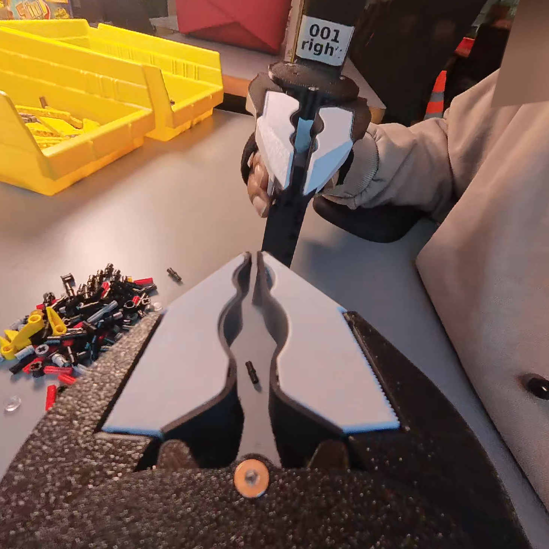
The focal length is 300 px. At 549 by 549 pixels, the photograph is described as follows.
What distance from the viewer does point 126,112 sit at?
0.439 metres

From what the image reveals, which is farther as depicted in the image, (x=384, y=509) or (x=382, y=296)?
(x=382, y=296)

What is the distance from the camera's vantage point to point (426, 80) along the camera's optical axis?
1058 millimetres

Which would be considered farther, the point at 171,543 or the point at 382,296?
the point at 382,296

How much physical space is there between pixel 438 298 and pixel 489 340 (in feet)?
0.221

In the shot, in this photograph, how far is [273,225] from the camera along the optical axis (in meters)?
0.191

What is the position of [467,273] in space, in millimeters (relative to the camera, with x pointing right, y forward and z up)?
(163, 265, -1)

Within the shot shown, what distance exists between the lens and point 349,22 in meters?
0.230

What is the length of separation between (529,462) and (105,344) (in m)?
0.287

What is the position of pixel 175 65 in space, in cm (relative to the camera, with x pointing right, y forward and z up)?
(-19.0, 58.9, 39.7)

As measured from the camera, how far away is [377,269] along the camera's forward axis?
33.8 centimetres

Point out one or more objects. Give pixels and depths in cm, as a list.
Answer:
- beam (284, 227): 19.0 cm
- loose pin (174, 275): 26.7 cm
- small black pin (252, 371): 21.0 cm
- grey table (134, 231): 30.9 cm

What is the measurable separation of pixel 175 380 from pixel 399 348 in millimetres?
232

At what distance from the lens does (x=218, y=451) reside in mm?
171

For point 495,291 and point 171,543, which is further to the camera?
point 495,291

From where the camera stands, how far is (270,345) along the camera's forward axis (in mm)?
236

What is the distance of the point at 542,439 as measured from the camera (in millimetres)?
187

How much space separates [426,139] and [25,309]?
0.440m
